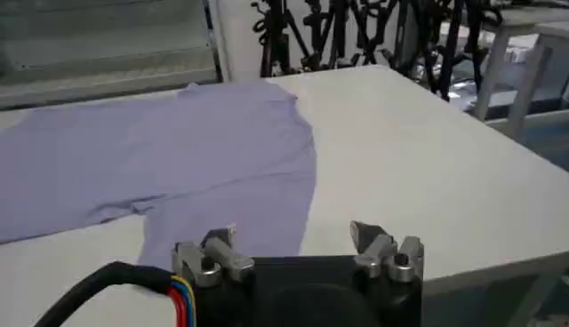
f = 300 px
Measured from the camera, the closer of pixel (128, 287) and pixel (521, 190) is pixel (128, 287).
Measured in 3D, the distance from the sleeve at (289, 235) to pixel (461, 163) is 9.8 in.
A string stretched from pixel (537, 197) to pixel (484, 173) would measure 2.2 in.
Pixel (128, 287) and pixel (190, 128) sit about 12.4 in from each other.
